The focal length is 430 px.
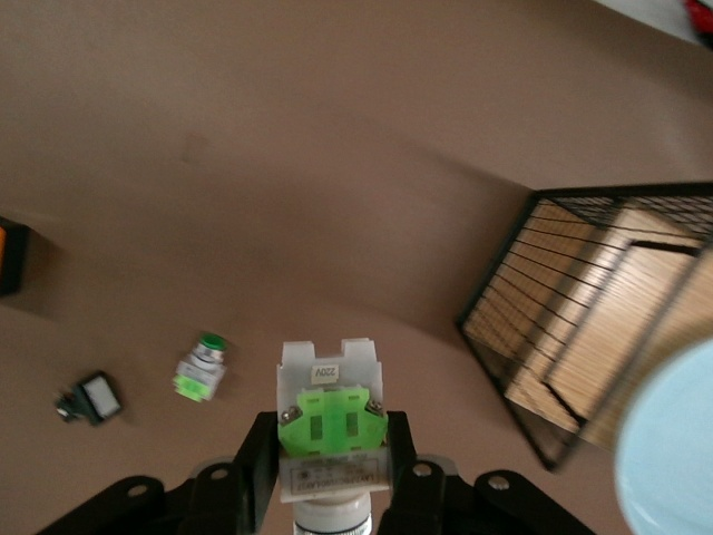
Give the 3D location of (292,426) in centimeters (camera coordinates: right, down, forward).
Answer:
(-2.2, 5.1, 14.3)

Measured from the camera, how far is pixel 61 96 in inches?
16.57

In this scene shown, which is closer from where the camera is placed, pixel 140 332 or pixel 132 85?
pixel 132 85

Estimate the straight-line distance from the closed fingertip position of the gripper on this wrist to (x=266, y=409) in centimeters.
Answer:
33.4

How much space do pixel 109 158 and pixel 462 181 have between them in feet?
1.16

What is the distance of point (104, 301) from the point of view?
17.98 inches

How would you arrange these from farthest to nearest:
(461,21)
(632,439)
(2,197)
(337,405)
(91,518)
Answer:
(2,197) > (461,21) > (632,439) > (337,405) > (91,518)

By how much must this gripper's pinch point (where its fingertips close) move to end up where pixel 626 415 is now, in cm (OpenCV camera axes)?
(18.8, 3.3, 12.1)

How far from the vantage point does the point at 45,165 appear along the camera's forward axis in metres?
0.43

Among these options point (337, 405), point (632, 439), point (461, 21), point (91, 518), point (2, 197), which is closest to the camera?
point (91, 518)

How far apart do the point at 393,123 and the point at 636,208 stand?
229 millimetres

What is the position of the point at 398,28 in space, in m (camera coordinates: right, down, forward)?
(0.036, -0.228, 0.401)

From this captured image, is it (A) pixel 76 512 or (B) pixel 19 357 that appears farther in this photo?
(B) pixel 19 357

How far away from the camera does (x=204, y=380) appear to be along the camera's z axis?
442mm

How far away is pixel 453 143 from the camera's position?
0.42 metres

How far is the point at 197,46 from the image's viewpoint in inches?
16.09

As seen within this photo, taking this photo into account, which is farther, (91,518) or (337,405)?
(337,405)

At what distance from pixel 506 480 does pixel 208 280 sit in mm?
396

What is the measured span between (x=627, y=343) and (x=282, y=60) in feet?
1.23

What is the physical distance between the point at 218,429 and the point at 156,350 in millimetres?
111

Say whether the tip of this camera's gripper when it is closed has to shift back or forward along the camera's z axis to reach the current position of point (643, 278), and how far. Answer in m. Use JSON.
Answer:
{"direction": "forward", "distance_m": 0.111}

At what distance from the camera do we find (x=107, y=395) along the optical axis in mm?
460

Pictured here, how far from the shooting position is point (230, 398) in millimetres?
472

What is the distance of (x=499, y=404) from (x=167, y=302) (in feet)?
1.22

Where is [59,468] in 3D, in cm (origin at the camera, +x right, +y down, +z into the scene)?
(-34.7, 22.7, 49.4)

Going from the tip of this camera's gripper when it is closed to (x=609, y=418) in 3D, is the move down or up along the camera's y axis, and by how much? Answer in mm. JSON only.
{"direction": "down", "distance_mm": 37}

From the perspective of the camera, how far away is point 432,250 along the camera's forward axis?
17.19 inches
